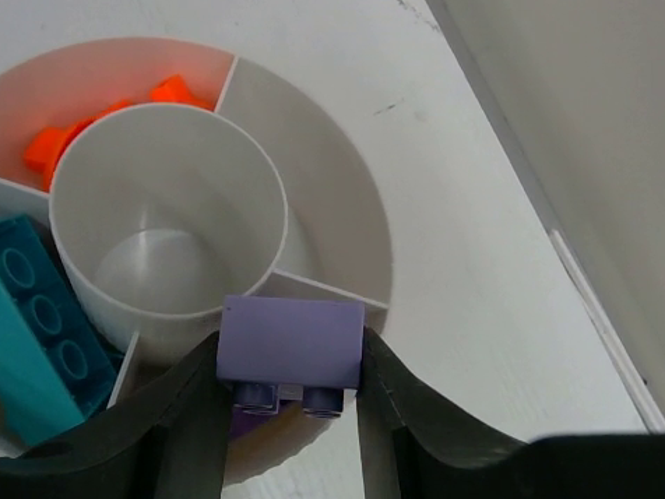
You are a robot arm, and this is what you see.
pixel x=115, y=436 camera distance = 0.078 metres
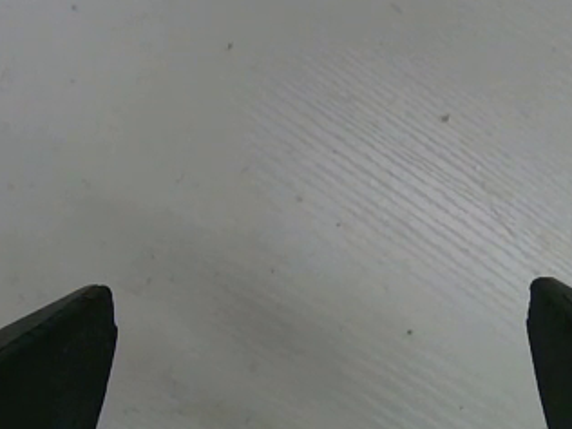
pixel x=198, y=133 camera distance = 0.275 metres
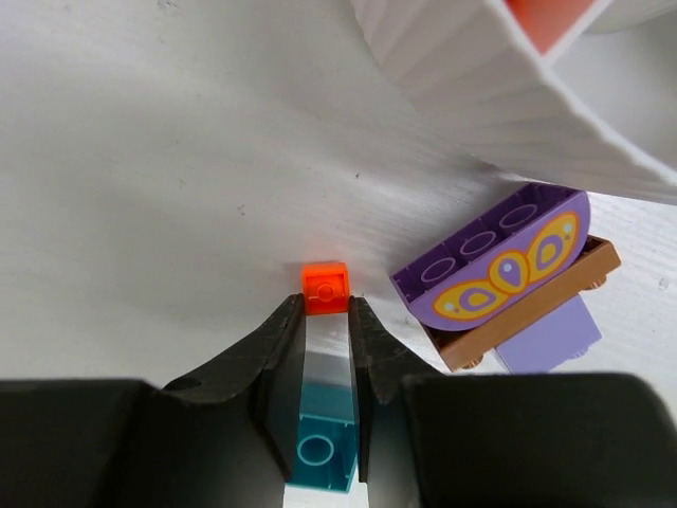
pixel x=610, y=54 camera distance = 0.141 metres
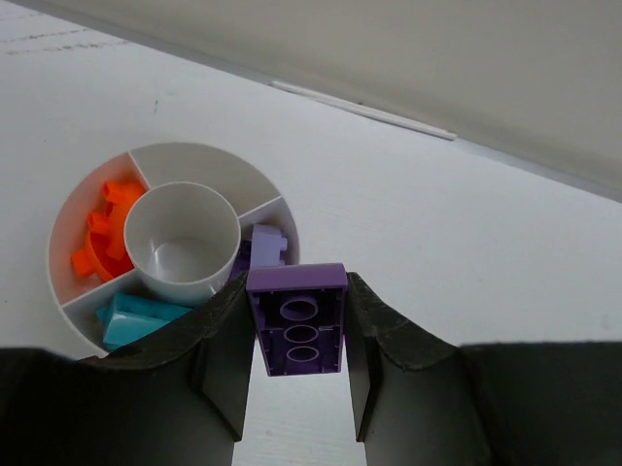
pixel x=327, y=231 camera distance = 0.374 metres
